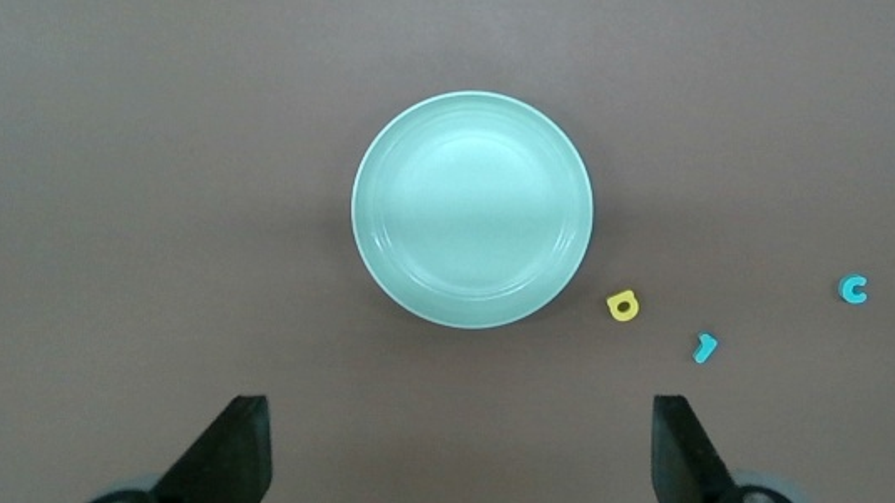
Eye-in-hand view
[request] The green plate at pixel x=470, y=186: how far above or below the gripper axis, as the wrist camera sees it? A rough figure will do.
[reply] Up by 10 mm.
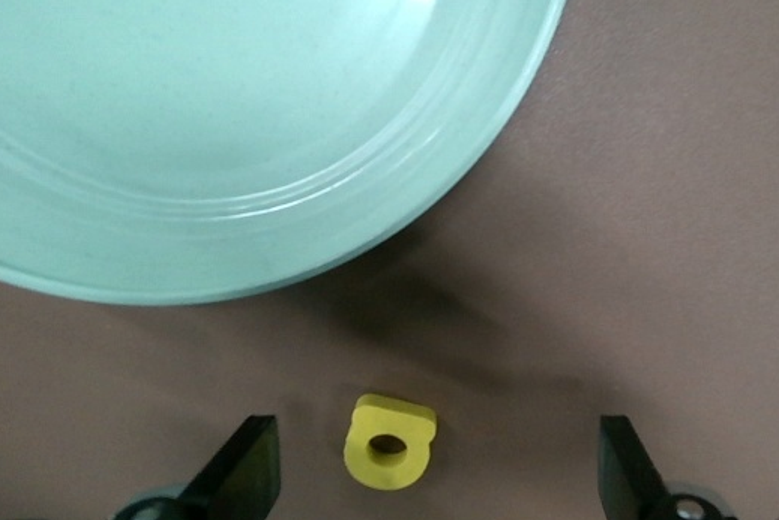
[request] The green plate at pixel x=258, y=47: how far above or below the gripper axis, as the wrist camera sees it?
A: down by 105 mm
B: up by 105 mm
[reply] B: up by 105 mm
